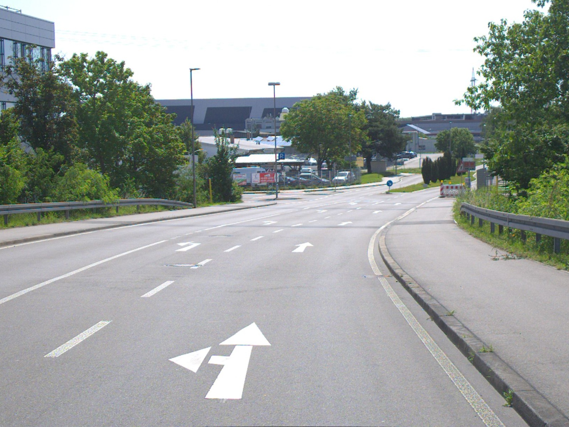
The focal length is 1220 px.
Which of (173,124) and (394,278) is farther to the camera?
(173,124)

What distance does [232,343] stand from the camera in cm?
1173

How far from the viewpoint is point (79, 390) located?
8.98 meters

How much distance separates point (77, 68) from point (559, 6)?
2972 centimetres

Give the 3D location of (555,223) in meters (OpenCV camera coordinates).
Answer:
(4.97, 0.18, 22.34)

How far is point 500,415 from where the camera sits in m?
8.07

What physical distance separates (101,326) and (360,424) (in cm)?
576

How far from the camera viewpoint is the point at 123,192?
54305 millimetres

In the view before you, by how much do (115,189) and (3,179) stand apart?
1035 centimetres

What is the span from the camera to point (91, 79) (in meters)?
61.4

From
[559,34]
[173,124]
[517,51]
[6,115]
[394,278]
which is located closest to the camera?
[394,278]

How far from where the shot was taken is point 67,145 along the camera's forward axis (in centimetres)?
5516

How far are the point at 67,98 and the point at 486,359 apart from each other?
47.8 metres

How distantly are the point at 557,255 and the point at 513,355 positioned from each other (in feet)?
37.4

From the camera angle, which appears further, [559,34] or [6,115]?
[6,115]

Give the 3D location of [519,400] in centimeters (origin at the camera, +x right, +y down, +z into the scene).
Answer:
(162, 128, 839)

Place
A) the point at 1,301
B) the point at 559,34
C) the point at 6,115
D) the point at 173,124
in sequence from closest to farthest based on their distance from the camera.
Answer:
the point at 1,301, the point at 559,34, the point at 6,115, the point at 173,124

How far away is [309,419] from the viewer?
7961 mm

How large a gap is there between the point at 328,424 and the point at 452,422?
0.80m

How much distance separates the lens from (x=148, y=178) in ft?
220

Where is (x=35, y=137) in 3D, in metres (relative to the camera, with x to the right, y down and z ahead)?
(-11.12, -3.38, 54.47)

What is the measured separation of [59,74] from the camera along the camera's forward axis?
5552 cm
